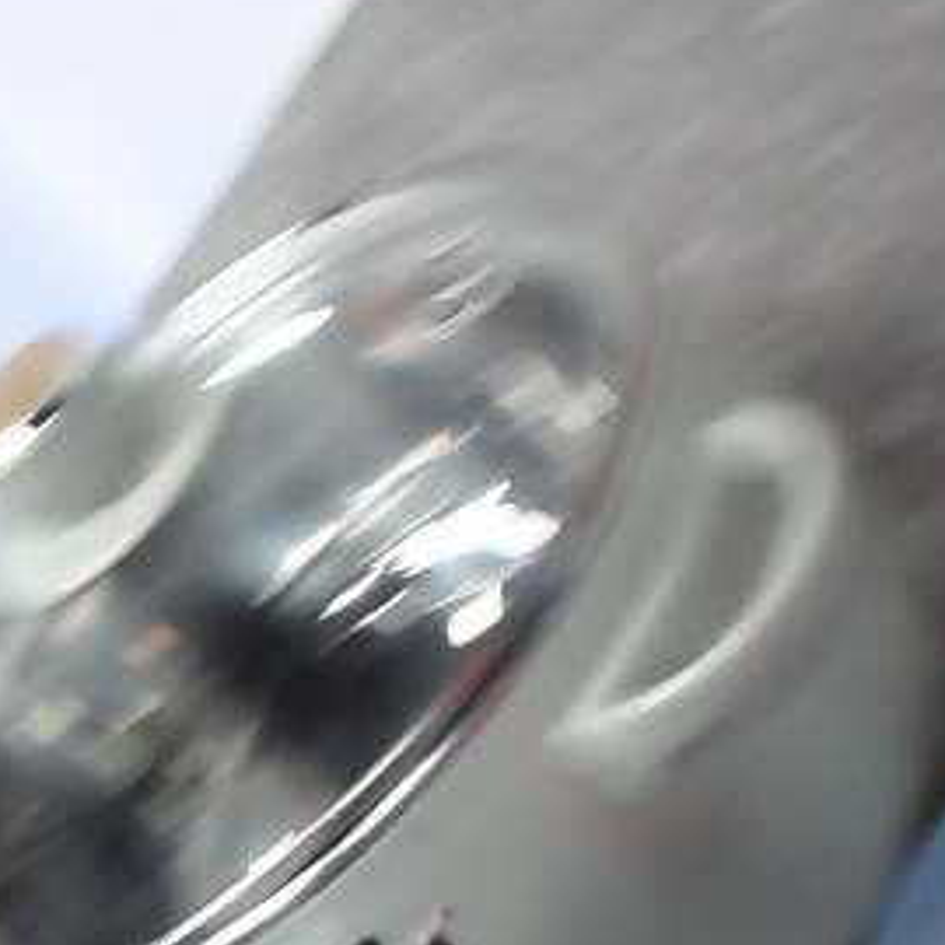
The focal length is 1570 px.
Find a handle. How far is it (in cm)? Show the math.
Pixel: (775, 449)
Edges: (629, 796), (811, 413)
Size in pixels = √((811 − 629)² + (796 − 413)²) = 424 px
Real size ≈ 7.4 cm
Distance = focal length × real size / size in pixels = 1570 × 7.4 / 424 = 27.4 cm
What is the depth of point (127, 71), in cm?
119.7
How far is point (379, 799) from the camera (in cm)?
26.7
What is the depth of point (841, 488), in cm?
26.7
